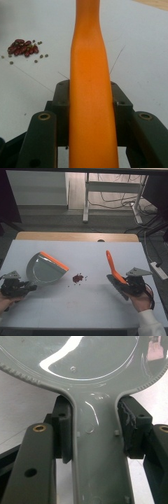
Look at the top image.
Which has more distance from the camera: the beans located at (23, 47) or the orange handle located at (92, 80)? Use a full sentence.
For the orange handle located at (92, 80) versus the beans located at (23, 47), the deeper object is the beans.

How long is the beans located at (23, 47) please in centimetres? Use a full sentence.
The longest side of the beans located at (23, 47) is approximately 5.1 centimeters.

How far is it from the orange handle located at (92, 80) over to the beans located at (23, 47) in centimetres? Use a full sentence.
Going straight from the orange handle located at (92, 80) to the beans located at (23, 47) covers 20.6 centimeters.

